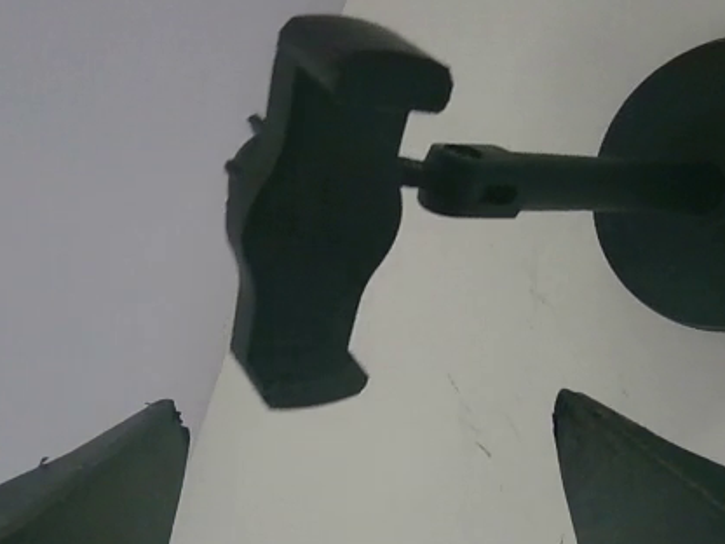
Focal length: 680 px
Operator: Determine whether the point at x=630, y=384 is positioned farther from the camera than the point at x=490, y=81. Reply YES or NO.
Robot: NO
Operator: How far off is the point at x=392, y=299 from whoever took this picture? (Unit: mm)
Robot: 452
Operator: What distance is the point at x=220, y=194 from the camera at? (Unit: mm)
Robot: 550
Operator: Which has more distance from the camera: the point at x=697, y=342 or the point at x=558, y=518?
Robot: point at x=558, y=518
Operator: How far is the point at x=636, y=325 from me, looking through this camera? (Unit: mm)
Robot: 302
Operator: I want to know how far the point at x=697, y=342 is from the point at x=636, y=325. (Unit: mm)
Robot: 29
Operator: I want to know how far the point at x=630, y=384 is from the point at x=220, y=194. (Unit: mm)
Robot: 358
